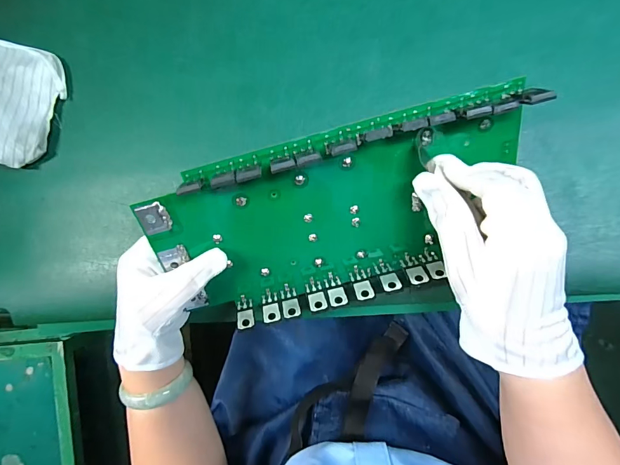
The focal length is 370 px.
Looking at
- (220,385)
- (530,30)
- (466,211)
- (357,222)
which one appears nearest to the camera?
(466,211)

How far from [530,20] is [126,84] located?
0.39 m

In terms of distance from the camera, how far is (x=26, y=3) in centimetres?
36.1

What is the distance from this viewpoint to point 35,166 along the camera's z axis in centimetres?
36.3

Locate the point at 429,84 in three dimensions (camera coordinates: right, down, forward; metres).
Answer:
(0.108, -0.136, 0.347)

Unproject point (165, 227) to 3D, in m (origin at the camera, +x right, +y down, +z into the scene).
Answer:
(-0.112, -0.004, 0.272)

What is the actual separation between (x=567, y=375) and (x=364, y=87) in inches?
10.91

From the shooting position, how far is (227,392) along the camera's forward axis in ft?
1.60

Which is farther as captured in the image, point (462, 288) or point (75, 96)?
point (75, 96)

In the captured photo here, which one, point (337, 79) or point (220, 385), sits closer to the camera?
point (337, 79)

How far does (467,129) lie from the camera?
0.28 metres

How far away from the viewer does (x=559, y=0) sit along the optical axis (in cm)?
34.5

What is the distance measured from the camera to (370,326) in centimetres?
45.8

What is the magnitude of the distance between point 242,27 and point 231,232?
21.7 centimetres

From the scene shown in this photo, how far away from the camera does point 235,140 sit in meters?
0.36

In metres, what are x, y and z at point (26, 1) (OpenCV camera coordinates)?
(-0.301, -0.245, 0.362)

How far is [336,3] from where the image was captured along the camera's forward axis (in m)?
0.35

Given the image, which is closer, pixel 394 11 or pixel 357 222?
pixel 357 222

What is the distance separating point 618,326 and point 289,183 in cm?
110.1

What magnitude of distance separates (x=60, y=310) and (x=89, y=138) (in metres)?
0.18

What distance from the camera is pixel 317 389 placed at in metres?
0.42

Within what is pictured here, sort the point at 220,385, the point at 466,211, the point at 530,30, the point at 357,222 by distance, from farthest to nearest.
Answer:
the point at 220,385 > the point at 530,30 > the point at 357,222 > the point at 466,211

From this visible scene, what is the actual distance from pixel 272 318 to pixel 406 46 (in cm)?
27.8
